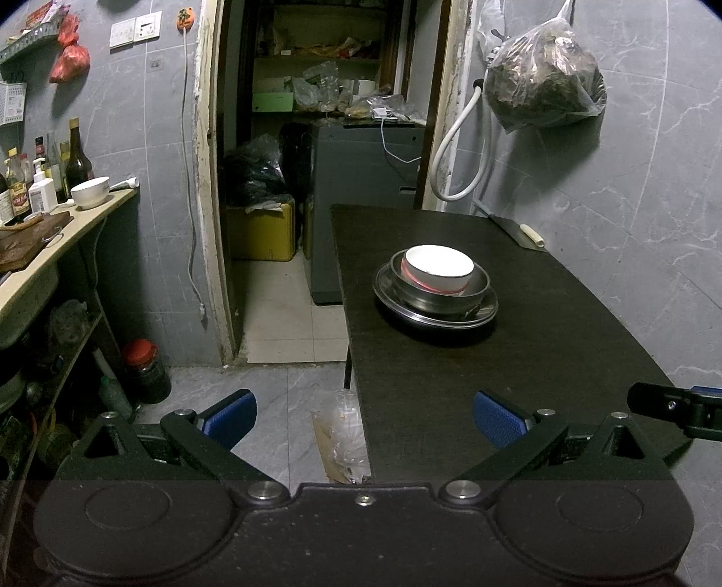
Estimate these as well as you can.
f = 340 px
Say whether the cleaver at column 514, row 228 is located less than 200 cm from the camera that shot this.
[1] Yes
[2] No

[1]

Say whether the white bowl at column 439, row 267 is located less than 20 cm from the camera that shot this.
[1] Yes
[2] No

[2]

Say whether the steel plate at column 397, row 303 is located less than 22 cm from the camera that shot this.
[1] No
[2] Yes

[1]

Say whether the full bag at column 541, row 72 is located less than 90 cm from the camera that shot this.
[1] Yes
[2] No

[1]

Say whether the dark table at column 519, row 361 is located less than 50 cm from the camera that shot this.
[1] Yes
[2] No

[1]

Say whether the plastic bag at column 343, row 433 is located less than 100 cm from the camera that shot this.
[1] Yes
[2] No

[1]

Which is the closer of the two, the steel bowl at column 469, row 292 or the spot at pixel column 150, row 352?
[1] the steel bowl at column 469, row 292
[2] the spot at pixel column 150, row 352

[1]

